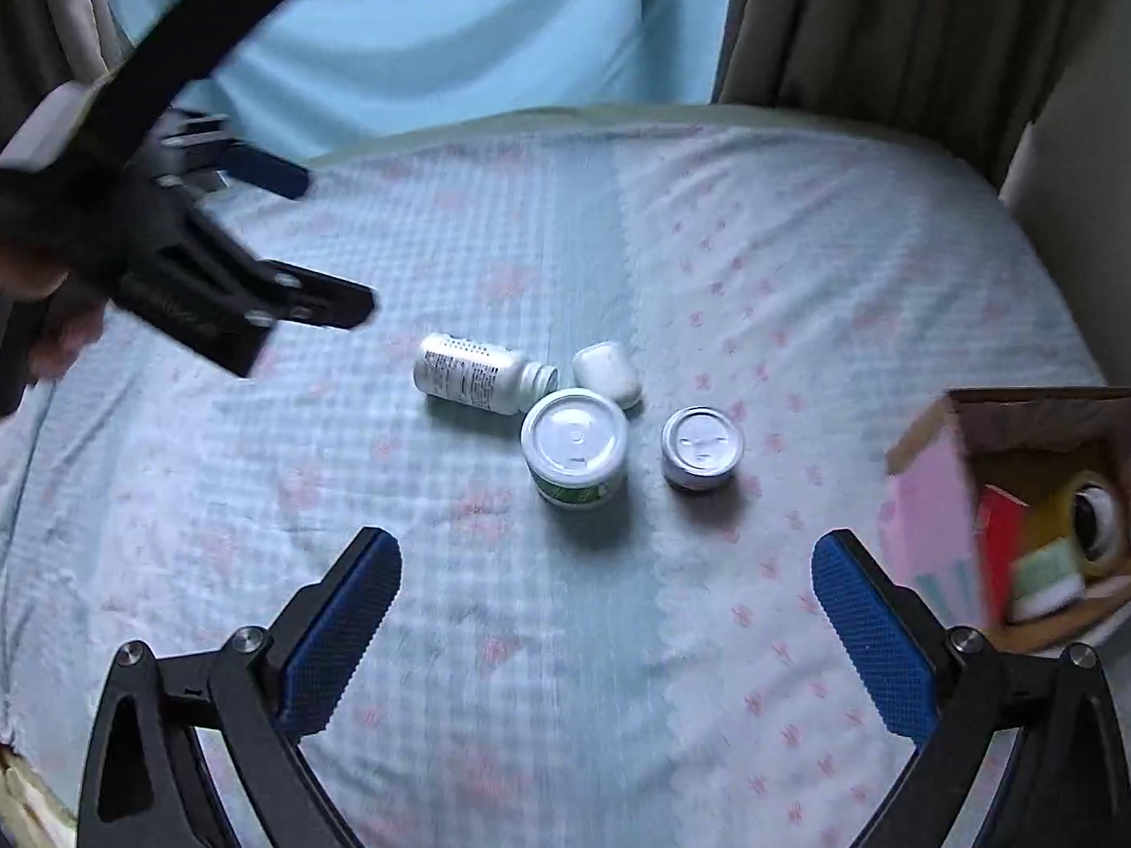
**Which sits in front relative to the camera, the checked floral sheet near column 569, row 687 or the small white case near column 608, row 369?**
checked floral sheet

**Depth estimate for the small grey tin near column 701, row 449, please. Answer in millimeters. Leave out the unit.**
314

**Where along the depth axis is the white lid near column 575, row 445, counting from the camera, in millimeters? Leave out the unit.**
308

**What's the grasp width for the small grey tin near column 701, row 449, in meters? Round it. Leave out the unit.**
0.05

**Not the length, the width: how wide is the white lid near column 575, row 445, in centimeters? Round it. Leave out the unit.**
7

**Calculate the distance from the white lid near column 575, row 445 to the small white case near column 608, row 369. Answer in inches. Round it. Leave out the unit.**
3

